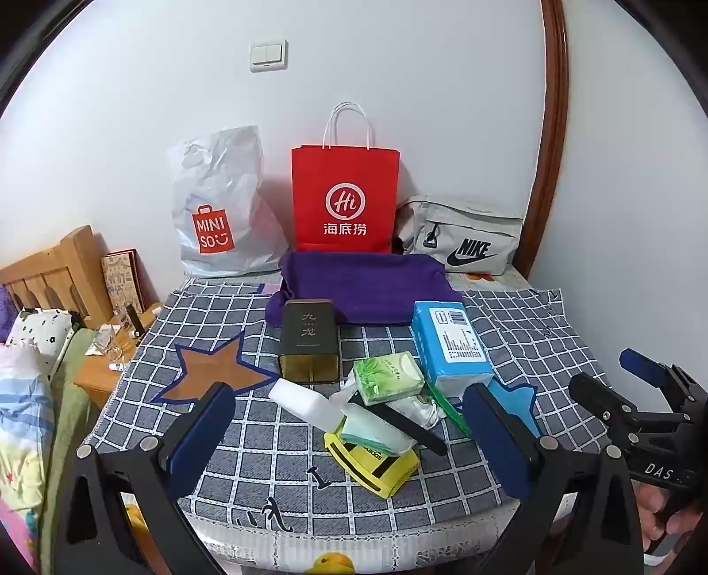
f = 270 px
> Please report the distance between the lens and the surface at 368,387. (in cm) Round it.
29 cm
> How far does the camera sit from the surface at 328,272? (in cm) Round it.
60 cm
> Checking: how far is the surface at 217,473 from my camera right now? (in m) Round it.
0.25 m
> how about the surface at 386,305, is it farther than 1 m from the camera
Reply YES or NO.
NO
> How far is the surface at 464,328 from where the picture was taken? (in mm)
393 mm
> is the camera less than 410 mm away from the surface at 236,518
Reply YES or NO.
YES
